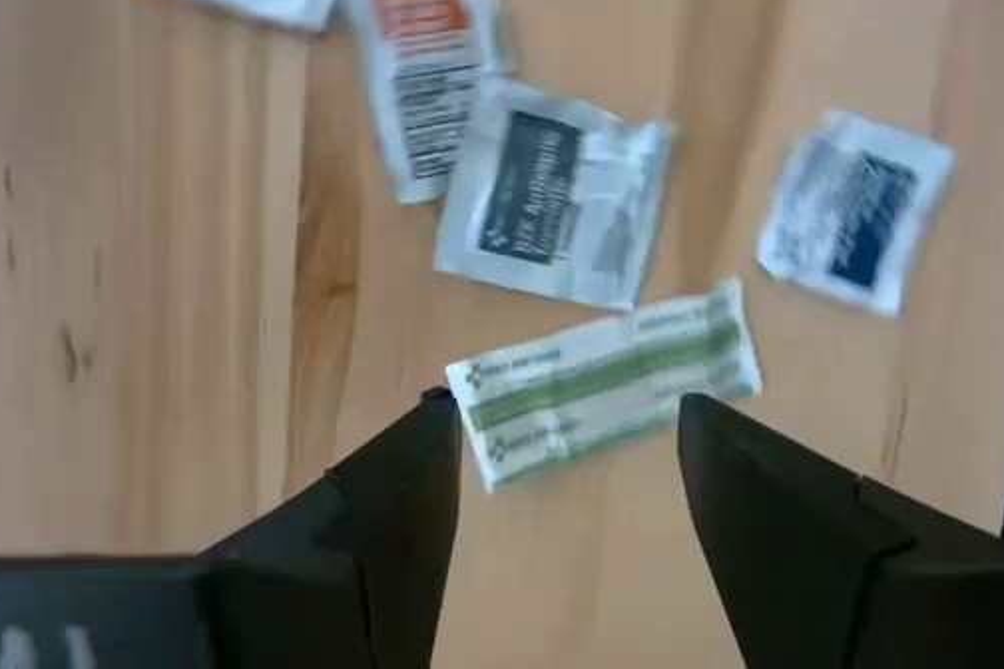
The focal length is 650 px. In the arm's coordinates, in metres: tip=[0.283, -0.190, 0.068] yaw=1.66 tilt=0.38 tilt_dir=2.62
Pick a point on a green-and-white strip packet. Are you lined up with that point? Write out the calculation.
Green-and-white strip packet: pixel (602, 383)
Spot straight below the gripper: (502, 378)
Offset right in the picture ≈ 0.027 m
Offset up in the picture ≈ -0.001 m
Picture right, in the arm's axes = (cos(yaw), sin(yaw)) = (cos(1.66), sin(1.66)) = (-0.089, 0.996)
Picture up, in the arm's axes = (-sin(yaw), cos(yaw)) = (-0.996, -0.089)
Move = offset right * picture right + offset up * picture up = 0.027 * (-0.089, 0.996) + (-0.001) * (-0.996, -0.089) = (-0.001, 0.027) m
Goal = tip + move = (0.283, -0.190) + (-0.001, 0.027) = (0.282, -0.163) m
Distance to move = sqrt((-0.001)^2 + 0.027^2) = 0.027 m
Lined up (within 0.02 m)? 0.027 >= 0.02, so no
